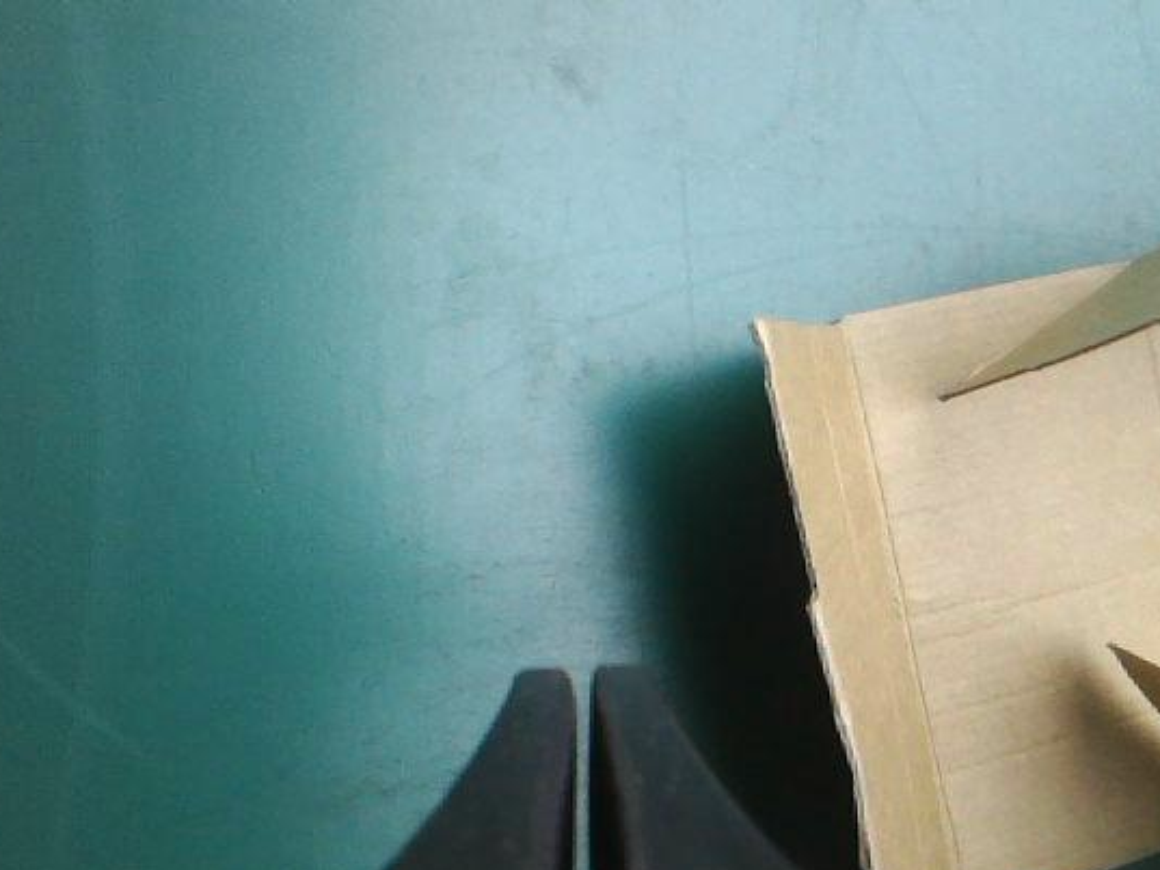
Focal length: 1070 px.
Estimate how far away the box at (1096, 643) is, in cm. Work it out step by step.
Actual span ≈ 17.2 cm
Opposite edges: (1019, 283), (1142, 855)
Apparent span = √((1142 − 1019)² + (855 − 283)²) = 585 px
Distance from the camera = focal length × actual span ÷ apparent span = 1070 × 17.2 ÷ 585 = 31.5 cm
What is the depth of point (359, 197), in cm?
28.2
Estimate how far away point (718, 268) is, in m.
0.303
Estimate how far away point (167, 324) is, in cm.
27.2
